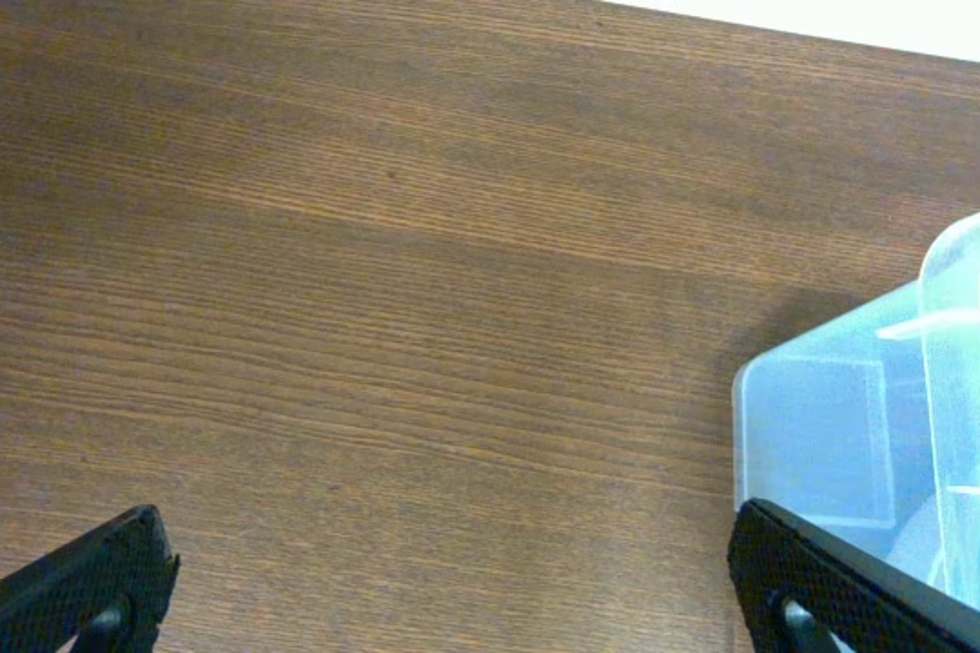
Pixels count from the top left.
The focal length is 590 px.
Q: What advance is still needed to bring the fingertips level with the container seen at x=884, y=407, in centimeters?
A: 16.3 cm ahead.
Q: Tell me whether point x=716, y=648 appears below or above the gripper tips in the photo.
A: Point x=716, y=648 appears below the gripper tips in the photo.
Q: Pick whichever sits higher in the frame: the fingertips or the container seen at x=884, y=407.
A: In the frame, the container seen at x=884, y=407 appears higher than the fingertips.
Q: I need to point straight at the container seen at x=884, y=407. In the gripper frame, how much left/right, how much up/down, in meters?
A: The alignment correction needed for the container seen at x=884, y=407 in the tool frame is 0.204 m to the right and 0.084 m down.
